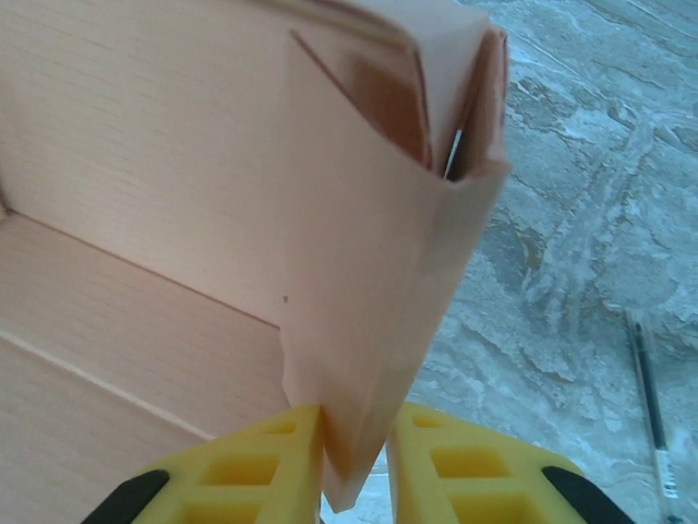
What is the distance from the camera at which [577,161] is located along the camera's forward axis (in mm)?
324

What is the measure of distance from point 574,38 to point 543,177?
140 millimetres

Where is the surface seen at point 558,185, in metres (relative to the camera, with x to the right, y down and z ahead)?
(0.156, -0.058, 0.316)

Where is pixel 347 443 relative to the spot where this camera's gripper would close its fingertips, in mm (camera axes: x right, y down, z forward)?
(-2, -1, -12)

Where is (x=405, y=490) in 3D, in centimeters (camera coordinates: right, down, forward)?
(0.9, 3.6, 6.7)

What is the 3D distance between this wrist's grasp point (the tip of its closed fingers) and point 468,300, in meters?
0.206

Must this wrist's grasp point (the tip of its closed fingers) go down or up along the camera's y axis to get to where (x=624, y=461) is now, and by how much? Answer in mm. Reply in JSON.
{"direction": "down", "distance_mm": 90}

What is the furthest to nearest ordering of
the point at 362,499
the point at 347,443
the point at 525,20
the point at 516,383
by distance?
the point at 525,20
the point at 516,383
the point at 362,499
the point at 347,443

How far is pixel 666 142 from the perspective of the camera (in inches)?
13.29

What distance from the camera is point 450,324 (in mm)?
278

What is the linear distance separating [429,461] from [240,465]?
3.2 centimetres

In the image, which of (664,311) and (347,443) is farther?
(664,311)

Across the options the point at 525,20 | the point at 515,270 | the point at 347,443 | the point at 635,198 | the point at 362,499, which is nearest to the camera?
the point at 347,443

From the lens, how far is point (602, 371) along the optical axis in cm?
28.0

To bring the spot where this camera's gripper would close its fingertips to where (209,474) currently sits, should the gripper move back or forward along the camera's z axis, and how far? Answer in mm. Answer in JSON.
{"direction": "back", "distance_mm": 27}

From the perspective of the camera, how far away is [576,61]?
35.1cm

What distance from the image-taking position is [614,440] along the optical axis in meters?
0.269

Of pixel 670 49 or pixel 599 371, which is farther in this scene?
pixel 670 49

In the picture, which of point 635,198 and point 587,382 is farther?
point 635,198

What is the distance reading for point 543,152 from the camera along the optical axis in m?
0.323

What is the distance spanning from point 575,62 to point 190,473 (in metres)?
0.407

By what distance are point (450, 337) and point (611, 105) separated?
0.238 m

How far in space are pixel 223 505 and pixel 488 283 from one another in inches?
10.11

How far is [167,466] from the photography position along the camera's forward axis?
6.7cm

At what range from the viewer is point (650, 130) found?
1.113 feet

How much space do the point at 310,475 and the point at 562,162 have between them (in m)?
0.322

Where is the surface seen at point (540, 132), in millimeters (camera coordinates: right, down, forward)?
(147, -100, 328)
